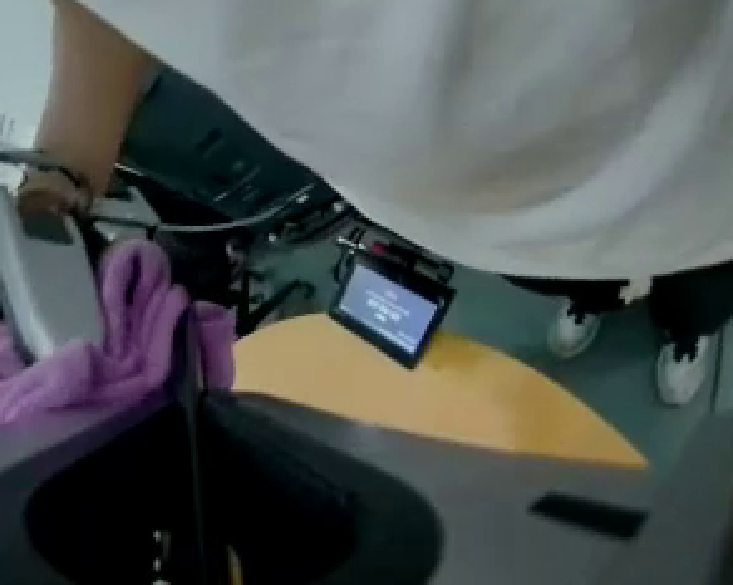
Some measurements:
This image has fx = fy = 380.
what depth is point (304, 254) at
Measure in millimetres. About 1629 millimetres.
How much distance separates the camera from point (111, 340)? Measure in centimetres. About 10.4 centimetres.
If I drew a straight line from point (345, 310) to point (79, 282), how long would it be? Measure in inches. About 12.4 inches.
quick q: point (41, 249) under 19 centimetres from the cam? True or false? True.
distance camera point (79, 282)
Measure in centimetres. About 10.7 centimetres.
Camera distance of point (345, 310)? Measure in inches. About 16.2 inches.
